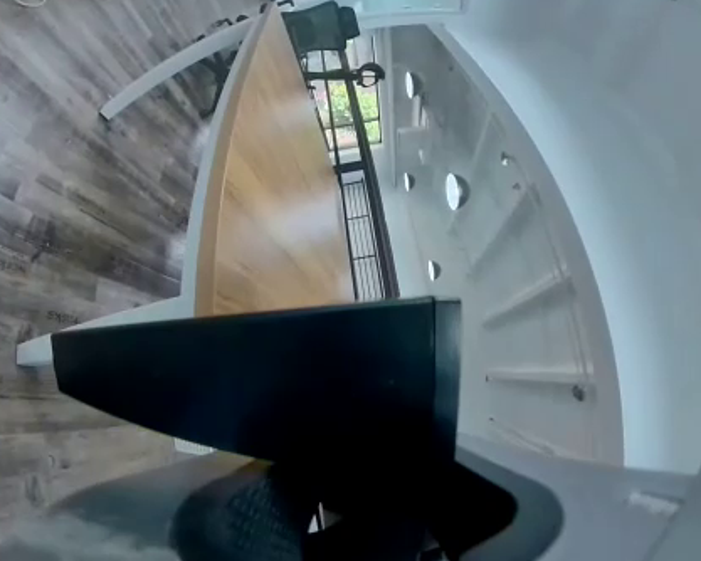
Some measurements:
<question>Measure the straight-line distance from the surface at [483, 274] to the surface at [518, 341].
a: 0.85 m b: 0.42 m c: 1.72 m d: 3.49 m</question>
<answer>c</answer>
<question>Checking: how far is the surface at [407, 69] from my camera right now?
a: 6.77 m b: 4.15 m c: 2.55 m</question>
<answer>b</answer>
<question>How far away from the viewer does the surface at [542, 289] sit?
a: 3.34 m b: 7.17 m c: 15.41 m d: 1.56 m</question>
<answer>a</answer>
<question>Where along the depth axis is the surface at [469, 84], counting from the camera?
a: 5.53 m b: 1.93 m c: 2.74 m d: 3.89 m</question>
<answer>d</answer>
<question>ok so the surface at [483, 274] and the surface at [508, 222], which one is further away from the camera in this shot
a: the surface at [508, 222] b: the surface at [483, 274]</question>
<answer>b</answer>
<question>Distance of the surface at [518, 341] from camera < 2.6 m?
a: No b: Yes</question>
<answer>a</answer>
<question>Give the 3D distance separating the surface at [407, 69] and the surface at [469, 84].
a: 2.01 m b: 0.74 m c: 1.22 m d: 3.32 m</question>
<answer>c</answer>
